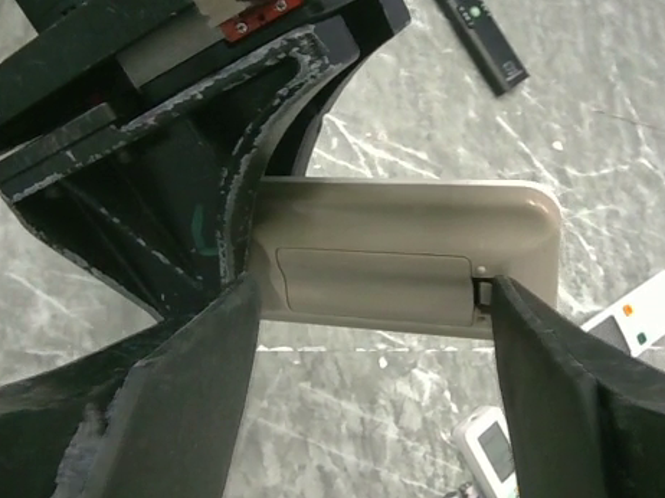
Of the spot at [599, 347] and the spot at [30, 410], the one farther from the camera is the spot at [599, 347].
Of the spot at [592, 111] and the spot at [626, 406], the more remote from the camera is the spot at [592, 111].
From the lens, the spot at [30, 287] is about 324 mm away.
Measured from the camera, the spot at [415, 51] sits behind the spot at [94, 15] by 334 mm.
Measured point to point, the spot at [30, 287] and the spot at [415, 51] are 317 mm apart.
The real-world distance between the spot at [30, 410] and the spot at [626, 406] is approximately 69 mm.
